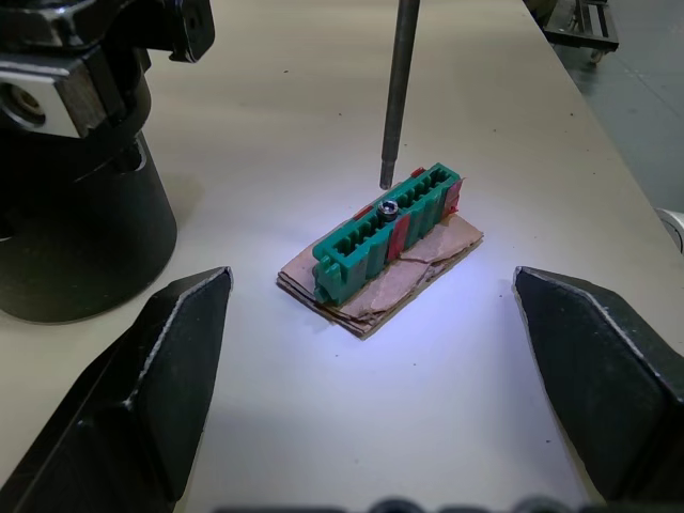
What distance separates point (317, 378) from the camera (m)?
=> 0.089m
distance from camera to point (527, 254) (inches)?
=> 4.4in
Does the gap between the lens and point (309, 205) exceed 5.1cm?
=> Yep
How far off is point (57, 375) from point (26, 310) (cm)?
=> 1.9cm
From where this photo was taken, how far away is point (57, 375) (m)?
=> 0.088m
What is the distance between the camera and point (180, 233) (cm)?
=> 11.7cm
